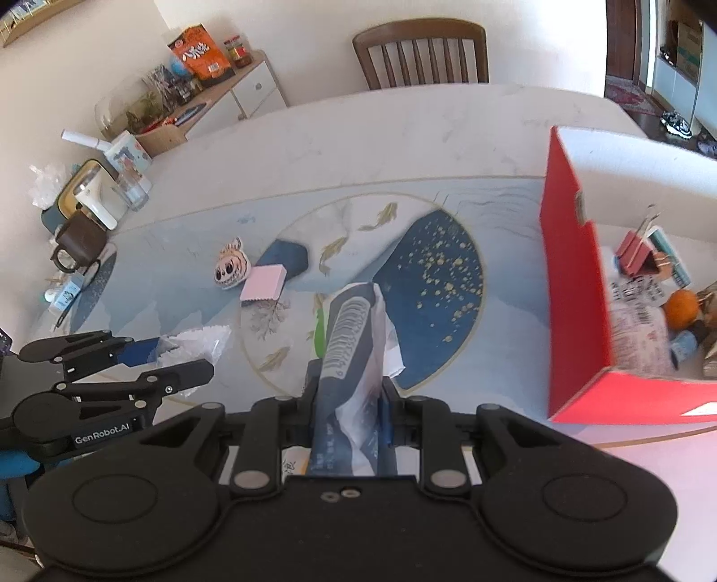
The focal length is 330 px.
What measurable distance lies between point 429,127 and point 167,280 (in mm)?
434

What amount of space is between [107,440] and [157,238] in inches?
18.07

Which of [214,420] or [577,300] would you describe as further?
[577,300]

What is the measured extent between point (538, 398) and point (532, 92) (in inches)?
20.43

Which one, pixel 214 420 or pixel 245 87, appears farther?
pixel 245 87

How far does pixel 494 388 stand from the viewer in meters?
0.229

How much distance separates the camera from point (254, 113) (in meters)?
1.001

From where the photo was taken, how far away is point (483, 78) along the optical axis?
0.851 metres

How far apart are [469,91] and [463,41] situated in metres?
0.604

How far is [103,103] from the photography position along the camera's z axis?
26.50 inches

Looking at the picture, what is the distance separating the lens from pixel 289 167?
0.472 m

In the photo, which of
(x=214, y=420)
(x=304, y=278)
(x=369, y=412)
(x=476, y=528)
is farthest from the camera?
(x=304, y=278)

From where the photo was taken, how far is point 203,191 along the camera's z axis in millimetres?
523

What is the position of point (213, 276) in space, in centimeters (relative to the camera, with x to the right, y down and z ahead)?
(-17.1, -3.6, 38.8)

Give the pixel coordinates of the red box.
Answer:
(573, 287)

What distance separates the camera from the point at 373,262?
325 mm

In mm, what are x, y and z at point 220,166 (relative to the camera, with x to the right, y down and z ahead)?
(-248, -264, 559)

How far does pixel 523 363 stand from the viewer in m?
0.231
